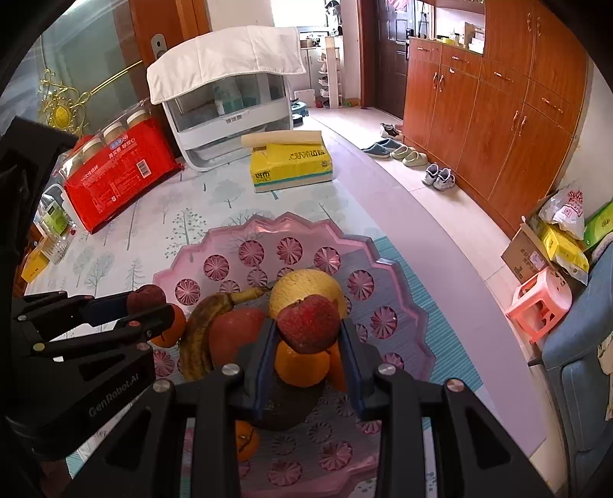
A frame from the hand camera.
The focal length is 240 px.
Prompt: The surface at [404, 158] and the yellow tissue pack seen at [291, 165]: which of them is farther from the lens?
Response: surface at [404, 158]

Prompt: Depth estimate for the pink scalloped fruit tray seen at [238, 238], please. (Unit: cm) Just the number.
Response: 24.9

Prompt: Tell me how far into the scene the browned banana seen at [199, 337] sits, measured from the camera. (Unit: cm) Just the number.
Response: 19.7

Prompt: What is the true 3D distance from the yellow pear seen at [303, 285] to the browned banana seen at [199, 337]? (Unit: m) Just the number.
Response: 0.113

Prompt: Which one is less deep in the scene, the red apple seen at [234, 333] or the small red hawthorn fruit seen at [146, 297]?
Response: small red hawthorn fruit

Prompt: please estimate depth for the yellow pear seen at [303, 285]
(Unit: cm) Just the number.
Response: 17.9

